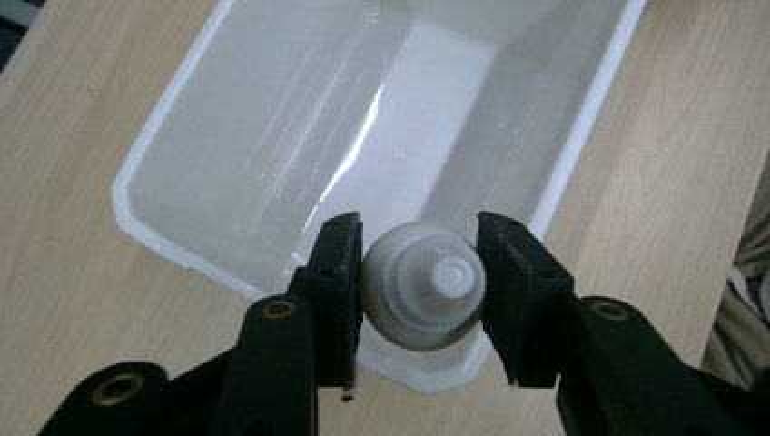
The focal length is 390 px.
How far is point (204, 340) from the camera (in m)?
0.289
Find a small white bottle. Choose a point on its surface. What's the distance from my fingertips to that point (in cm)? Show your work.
Where the fingertips would meet: pixel (420, 240), depth ≈ 11.2 cm
Small white bottle: pixel (422, 284), depth ≈ 7.9 cm
Forward = object depth - fingertip depth = 7.9 - 11.2 = -3.3 cm
Right of the fingertips ≈ -0.3 cm
Down from the fingertips ≈ 0.7 cm
Distance = √(forward² + right² + down²) = √((-3.3)² + (-0.3)² + 0.7²) = 3.4 cm
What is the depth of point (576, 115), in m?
0.165
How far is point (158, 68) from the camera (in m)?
0.338
